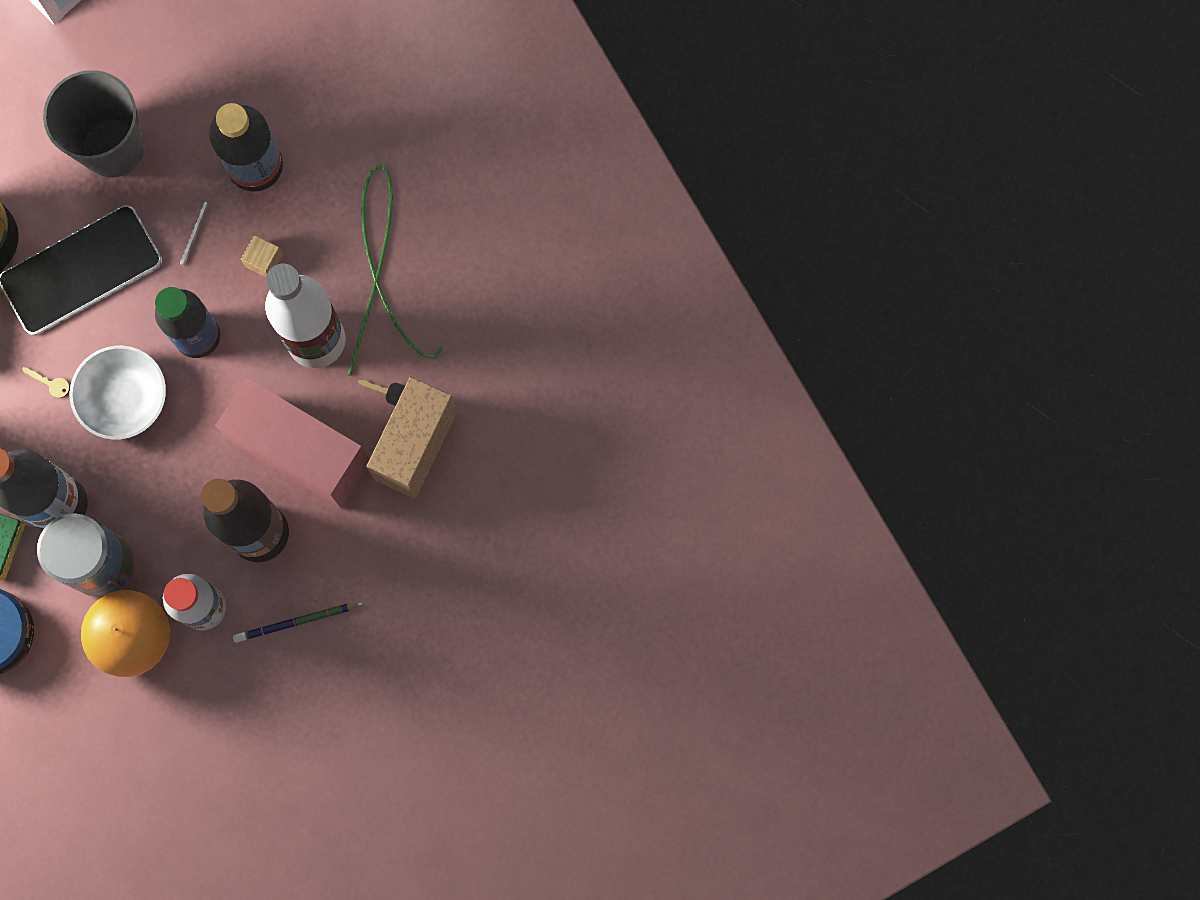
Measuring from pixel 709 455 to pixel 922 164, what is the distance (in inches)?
37.51

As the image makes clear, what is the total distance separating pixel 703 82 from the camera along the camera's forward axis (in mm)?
2915

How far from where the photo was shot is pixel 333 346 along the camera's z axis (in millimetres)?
2070

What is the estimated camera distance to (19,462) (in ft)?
6.23

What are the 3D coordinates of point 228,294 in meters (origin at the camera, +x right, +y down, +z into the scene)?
(-0.377, -0.158, 2.126)

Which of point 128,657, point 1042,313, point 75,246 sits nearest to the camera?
point 128,657

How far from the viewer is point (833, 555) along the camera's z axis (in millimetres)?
2080

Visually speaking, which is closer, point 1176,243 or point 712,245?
point 712,245

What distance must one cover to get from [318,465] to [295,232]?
0.27 metres

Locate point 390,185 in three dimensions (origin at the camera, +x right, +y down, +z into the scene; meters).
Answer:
(-0.215, -0.271, 2.144)

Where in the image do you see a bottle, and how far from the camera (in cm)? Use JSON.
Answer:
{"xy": [244, 519], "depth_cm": 191.3}

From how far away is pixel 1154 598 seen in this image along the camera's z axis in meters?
2.79

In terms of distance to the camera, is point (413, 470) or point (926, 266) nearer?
point (413, 470)

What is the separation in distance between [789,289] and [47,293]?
110.7 cm

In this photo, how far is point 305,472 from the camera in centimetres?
200.7

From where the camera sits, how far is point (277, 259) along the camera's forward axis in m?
2.12

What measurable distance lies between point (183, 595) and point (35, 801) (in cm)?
27.3

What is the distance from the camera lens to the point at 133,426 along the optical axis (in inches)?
82.35
